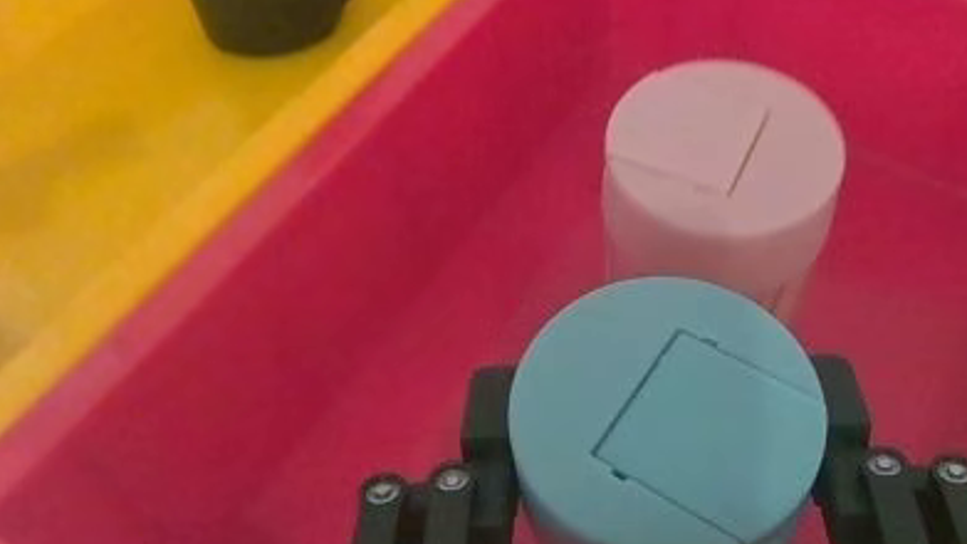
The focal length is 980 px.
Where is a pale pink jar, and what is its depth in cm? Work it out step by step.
Location: (720, 184)
Endpoints: (603, 150), (836, 206)
Span in pixels = √((836 − 603)² + (206 − 150)²) = 240 px
Actual span ≈ 4.8 cm
Depth = focal length × actual span / span in pixels = 980 × 4.8 / 240 = 19.6 cm
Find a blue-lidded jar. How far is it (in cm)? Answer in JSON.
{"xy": [668, 443], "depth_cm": 14.7}
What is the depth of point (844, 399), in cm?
15.7
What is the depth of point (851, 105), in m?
0.29
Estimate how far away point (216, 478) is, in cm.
21.3
